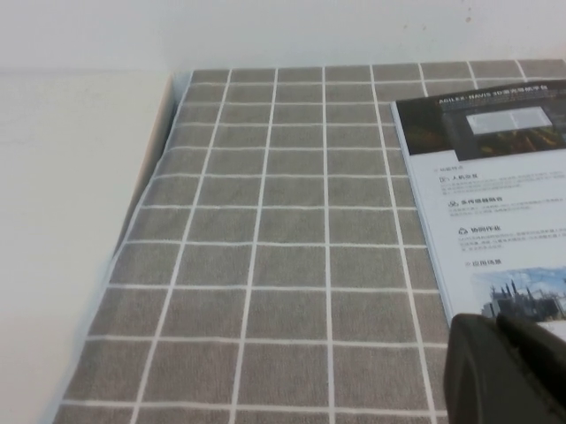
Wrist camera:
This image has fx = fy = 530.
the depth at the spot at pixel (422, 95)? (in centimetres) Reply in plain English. Seen from the camera, the spot at pixel (422, 95) lies at a depth of 50.9 cm.
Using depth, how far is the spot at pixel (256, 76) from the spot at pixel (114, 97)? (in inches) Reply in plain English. A string stretched from the spot at pixel (256, 76) to the spot at pixel (114, 97) would measure 5.7 in.
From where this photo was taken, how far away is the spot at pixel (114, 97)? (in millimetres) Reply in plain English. In this image, the depth of the spot at pixel (114, 97) is roughly 540 mm.
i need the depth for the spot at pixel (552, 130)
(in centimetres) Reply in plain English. The depth of the spot at pixel (552, 130) is 42.8 cm.
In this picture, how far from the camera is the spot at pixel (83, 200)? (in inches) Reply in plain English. The z-distance from the camera to the spot at pixel (83, 200) is 16.1 in.
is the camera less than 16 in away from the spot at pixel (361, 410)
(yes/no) yes
